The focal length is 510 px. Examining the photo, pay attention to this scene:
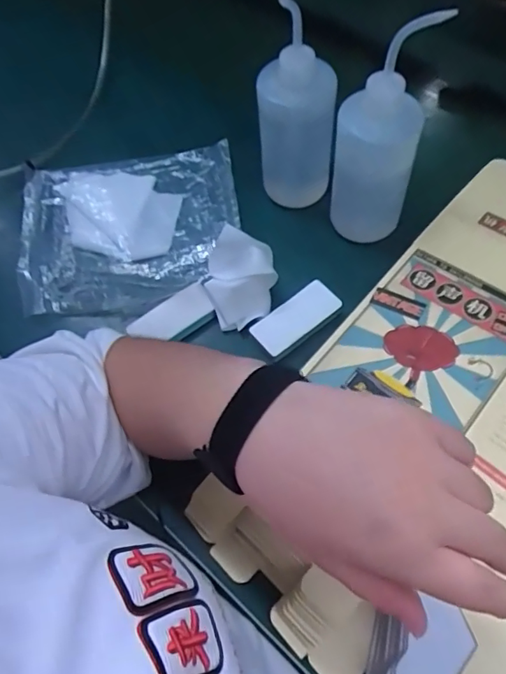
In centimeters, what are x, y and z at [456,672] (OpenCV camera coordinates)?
(13.3, 22.0, 33.5)

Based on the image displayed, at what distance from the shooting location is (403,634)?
352mm

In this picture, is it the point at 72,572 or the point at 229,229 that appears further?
the point at 229,229

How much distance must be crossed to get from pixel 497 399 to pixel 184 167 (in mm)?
421

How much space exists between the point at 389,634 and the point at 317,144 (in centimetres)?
43.6

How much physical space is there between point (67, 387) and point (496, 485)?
1.038ft

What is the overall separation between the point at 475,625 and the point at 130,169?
56.0 cm

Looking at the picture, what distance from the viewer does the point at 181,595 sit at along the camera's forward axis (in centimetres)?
29.6

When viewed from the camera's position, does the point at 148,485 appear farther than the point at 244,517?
Yes

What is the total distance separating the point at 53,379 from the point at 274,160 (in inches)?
12.86

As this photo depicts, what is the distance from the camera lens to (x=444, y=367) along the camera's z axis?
0.428 meters

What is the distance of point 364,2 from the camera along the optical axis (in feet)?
2.764

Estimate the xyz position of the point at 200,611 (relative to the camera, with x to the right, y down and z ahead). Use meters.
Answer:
(-0.030, 0.159, 0.296)

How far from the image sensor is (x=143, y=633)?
0.265m

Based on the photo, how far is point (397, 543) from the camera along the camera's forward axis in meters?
0.215

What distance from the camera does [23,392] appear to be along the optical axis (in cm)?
32.3

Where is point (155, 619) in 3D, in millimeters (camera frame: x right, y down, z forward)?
(-52, 151, 273)

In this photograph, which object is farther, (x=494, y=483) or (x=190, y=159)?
(x=190, y=159)

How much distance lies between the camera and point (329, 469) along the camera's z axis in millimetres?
232

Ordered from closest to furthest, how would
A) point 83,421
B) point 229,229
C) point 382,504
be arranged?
point 382,504
point 83,421
point 229,229

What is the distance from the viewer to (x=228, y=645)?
30.0 centimetres

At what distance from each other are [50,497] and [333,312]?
12.11 inches

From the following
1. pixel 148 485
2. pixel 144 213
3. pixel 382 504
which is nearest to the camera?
pixel 382 504
